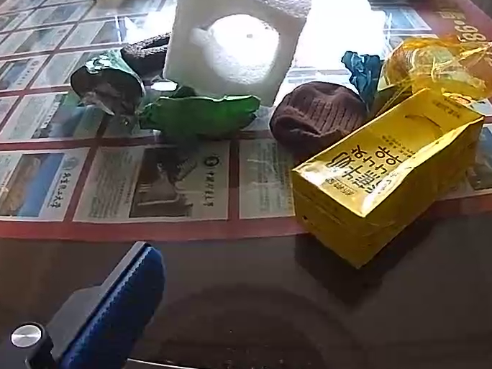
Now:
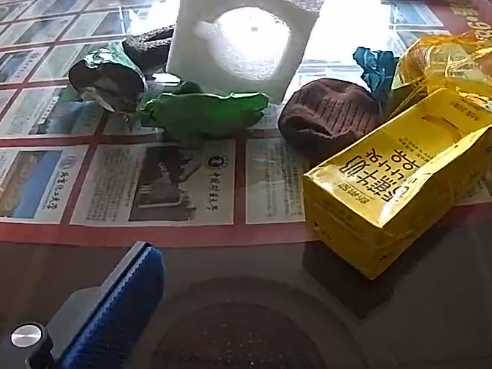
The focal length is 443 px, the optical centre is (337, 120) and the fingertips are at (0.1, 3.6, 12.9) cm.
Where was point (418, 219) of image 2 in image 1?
[402, 211]
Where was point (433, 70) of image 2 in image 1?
[418, 72]
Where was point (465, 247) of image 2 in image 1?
[452, 241]
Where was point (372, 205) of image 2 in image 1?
[356, 197]
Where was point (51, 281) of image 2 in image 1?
[55, 276]
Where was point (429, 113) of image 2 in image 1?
[412, 111]
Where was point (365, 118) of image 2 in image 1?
[352, 118]
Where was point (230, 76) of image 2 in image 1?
[224, 80]
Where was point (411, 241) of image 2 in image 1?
[396, 232]
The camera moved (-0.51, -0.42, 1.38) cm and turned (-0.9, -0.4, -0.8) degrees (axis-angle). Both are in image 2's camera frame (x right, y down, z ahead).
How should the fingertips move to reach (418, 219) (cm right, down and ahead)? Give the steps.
Match in image 1: (402, 211)
Lens distortion: too large to triangulate
Depth ≈ 20.9 cm
Right of the camera ≈ 3.9 cm
Down from the camera ≈ 4.8 cm
From the fingertips = (right, down, depth) - fingertips = (3.9, 4.8, 20.9) - (0.1, 3.6, 12.9) = (3.8, 1.2, 8.0) cm
Would the fingertips close on that exact spot? no
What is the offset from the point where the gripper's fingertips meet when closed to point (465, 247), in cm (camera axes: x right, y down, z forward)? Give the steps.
Match in image 1: (452, 241)
Lens distortion: too large to triangulate
Depth ≈ 22.4 cm
Right of the camera ≈ 6.9 cm
Down from the camera ≈ 6.8 cm
From the fingertips = (right, down, depth) - fingertips = (6.9, 6.8, 22.4) - (0.1, 3.6, 12.9) = (6.8, 3.2, 9.5) cm
Would the fingertips close on that exact spot? no
